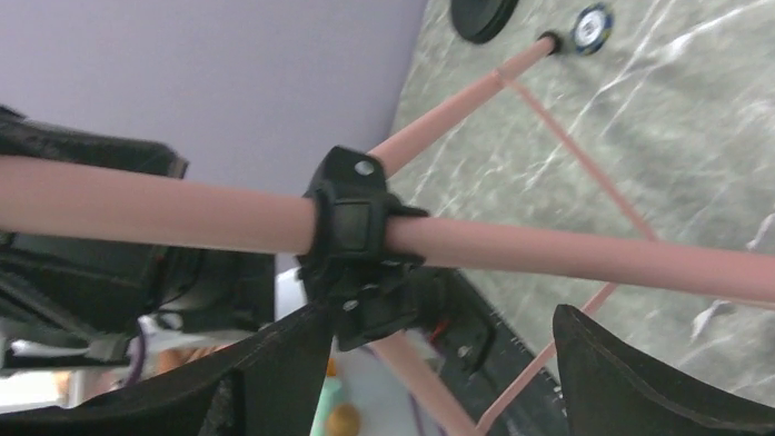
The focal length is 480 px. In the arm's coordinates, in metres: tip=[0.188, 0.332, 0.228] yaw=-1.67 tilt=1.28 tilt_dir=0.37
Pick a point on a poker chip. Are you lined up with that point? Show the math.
Poker chip: pixel (597, 20)
Going straight down, the gripper lands at: (773, 316)
Gap right in the picture ≈ -0.104 m
Gap up in the picture ≈ 0.233 m
Picture right, in the arm's axes = (cos(yaw), sin(yaw)) = (cos(-1.67), sin(-1.67)) = (-0.099, -0.995)
Picture up, in the arm's axes = (-sin(yaw), cos(yaw)) = (0.995, -0.099)
Move = gap right × picture right + gap up × picture up = -0.104 × (-0.099, -0.995) + 0.233 × (0.995, -0.099) = (0.242, 0.080) m
New position = tip + move = (0.188, 0.332) + (0.242, 0.080) = (0.430, 0.412) m
Length of the move = √(0.242² + 0.080²) = 0.255 m
Lined up (within 0.02 m)? 0.255 ≥ 0.02, so no
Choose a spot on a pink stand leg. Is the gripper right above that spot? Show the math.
Pink stand leg: pixel (397, 354)
Going straight down, the gripper lands at: (773, 316)
Gap right in the picture ≈ -0.051 m
Gap up in the picture ≈ -0.017 m
Picture right, in the arm's axes = (cos(yaw), sin(yaw)) = (cos(-1.67), sin(-1.67)) = (-0.099, -0.995)
Picture up, in the arm's axes = (-sin(yaw), cos(yaw)) = (0.995, -0.099)
Move = gap right × picture right + gap up × picture up = -0.051 × (-0.099, -0.995) + (-0.017) × (0.995, -0.099) = (-0.012, 0.052) m
New position = tip + move = (0.188, 0.332) + (-0.012, 0.052) = (0.176, 0.384) m
Length of the move = √((-0.012)² + 0.052²) = 0.053 m
Lined up (within 0.02 m)? 0.053 ≥ 0.02, so no
